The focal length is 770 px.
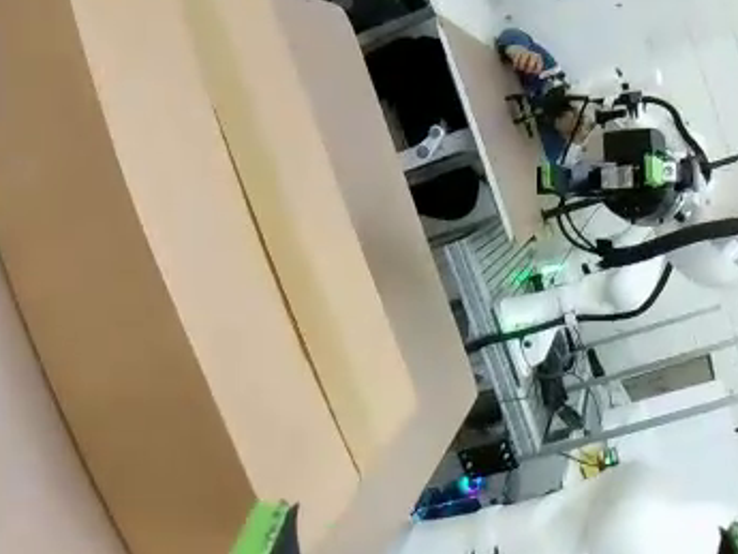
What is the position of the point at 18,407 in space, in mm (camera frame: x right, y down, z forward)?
(-199, 68, 401)

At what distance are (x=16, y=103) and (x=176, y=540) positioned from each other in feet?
0.890

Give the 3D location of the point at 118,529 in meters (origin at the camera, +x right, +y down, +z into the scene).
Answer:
(-0.153, 0.146, 0.430)

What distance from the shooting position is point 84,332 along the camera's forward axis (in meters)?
0.422

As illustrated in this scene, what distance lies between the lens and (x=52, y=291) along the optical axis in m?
0.425

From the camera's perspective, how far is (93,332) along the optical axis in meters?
0.421

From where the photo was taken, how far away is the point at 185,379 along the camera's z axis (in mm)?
409

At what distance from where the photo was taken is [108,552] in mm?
412

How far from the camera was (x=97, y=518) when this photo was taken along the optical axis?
419mm

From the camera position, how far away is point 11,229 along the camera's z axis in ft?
1.404

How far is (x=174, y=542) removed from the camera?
42.0 centimetres

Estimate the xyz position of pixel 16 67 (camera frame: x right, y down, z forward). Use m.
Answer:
(-0.211, -0.127, 0.419)

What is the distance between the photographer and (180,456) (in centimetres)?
41.3
